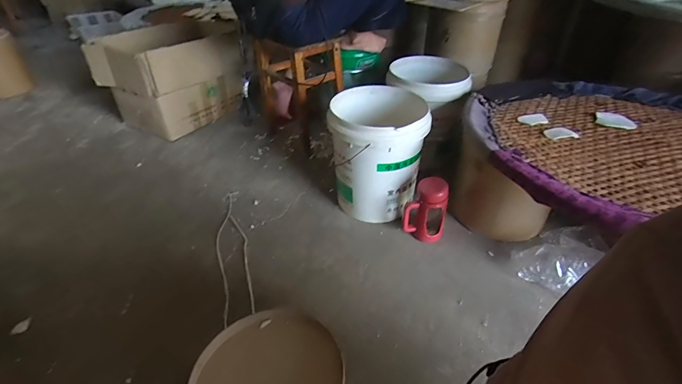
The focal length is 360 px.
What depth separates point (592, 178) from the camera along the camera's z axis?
75.9 centimetres

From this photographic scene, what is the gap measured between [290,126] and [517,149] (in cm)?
102.8

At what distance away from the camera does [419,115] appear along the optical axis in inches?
43.95

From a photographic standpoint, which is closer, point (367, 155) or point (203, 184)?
point (367, 155)

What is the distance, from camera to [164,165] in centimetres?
136.6

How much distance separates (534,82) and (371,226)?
72.3cm

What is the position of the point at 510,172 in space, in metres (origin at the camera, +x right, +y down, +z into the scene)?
(0.375, -0.044, 0.765)

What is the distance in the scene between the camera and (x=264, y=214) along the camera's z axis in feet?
3.866

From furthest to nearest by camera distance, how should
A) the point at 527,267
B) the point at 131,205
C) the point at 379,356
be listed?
the point at 131,205
the point at 527,267
the point at 379,356

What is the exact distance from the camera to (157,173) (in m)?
1.339

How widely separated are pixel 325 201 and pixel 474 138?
0.532 meters

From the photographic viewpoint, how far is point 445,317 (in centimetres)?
86.9

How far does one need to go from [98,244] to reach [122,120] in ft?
2.742

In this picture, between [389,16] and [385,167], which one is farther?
[389,16]

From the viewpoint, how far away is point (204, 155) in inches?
58.91

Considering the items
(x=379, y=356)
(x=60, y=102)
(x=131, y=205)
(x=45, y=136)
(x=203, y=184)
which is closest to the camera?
(x=379, y=356)

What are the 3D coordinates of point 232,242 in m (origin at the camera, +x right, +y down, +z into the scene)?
(-0.321, 0.150, 1.084)

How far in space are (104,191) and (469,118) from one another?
126.6 centimetres

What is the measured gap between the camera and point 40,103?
1.831 metres

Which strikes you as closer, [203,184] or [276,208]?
[276,208]

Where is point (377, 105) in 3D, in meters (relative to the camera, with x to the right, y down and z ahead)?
(0.118, -0.280, 1.132)

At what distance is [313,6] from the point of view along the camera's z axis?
1.123 m

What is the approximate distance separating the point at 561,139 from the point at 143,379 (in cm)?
115.2
